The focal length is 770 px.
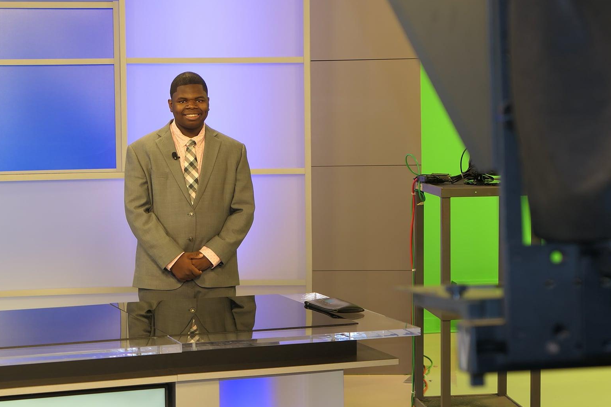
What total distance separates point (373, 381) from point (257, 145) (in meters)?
1.64

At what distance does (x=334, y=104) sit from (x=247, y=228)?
1.48 meters

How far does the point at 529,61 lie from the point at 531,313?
0.24 m

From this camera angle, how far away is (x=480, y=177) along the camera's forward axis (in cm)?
347

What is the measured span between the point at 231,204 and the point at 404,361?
1857mm

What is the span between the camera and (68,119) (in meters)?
4.31

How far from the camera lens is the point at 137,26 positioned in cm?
441

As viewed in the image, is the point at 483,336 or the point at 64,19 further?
the point at 64,19

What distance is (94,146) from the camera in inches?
170

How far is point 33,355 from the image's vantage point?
1.82 m

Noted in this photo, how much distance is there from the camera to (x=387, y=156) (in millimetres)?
4781

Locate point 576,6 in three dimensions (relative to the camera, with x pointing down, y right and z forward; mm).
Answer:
(-189, 260, 735)

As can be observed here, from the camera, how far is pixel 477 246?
17.3 ft

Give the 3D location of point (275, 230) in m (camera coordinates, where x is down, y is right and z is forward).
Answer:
(0.16, -0.17, 4.45)

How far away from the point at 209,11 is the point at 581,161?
400 cm

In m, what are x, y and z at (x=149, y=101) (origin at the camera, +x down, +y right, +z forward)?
(-0.59, -0.89, 4.39)

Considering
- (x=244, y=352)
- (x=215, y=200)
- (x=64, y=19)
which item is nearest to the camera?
(x=244, y=352)

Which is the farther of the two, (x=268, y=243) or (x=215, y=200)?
(x=268, y=243)

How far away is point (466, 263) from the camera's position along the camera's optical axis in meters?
5.30

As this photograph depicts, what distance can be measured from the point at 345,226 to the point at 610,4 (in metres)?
4.10

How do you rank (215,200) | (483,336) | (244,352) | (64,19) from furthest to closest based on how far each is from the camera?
(64,19) > (215,200) > (244,352) > (483,336)

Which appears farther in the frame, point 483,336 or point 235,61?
point 235,61

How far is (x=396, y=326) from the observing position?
216 centimetres
